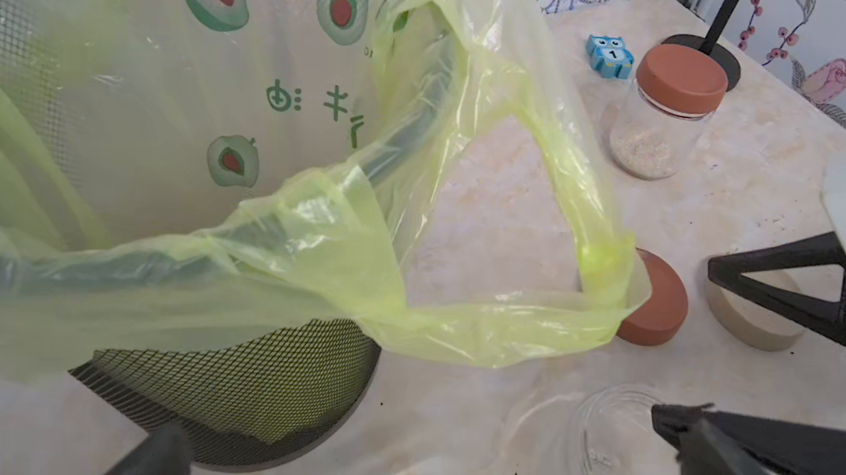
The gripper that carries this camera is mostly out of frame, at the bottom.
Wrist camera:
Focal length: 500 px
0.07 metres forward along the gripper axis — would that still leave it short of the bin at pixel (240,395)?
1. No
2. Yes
2
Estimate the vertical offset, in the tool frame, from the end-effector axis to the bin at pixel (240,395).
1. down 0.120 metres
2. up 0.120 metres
1
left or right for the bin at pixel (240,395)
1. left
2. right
1
